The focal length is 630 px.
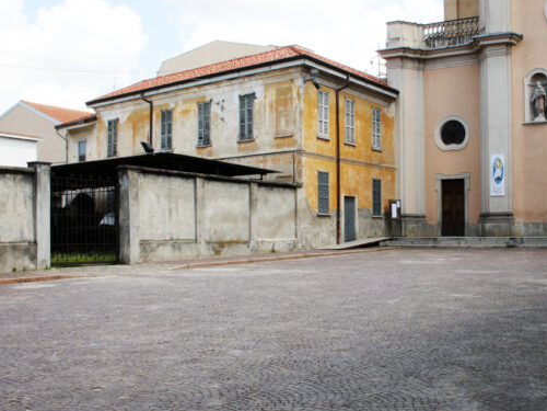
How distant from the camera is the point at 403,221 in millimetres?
28034

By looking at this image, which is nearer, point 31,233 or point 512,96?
point 31,233

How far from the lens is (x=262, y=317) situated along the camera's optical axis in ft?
24.0

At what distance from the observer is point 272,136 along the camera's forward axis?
23.3 metres

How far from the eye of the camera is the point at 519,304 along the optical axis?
26.4 feet

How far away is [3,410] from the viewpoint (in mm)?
3970

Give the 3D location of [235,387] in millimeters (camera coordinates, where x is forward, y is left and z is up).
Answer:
(4384, 258, -1249)

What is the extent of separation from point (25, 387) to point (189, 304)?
13.5 feet

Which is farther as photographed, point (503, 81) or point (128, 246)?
point (503, 81)

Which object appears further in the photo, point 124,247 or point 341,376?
point 124,247

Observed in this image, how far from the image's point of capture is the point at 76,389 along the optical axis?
4.40 metres

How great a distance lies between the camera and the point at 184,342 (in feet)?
19.4

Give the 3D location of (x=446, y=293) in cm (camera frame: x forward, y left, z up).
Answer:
(930, -258, -130)

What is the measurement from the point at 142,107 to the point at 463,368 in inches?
988

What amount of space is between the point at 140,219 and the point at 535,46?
718 inches

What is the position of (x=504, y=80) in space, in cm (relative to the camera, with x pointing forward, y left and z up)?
(2561, -961, 518)

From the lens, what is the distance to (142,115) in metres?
28.2

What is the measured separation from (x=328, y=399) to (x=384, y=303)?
4.44 meters

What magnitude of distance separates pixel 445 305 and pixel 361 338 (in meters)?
2.46

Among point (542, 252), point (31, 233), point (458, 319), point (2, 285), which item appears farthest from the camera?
point (542, 252)

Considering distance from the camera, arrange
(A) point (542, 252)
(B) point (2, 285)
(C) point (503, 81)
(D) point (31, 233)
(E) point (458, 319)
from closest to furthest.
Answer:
1. (E) point (458, 319)
2. (B) point (2, 285)
3. (D) point (31, 233)
4. (A) point (542, 252)
5. (C) point (503, 81)

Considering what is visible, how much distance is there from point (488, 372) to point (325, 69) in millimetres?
19656

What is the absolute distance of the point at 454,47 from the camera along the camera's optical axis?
2709cm
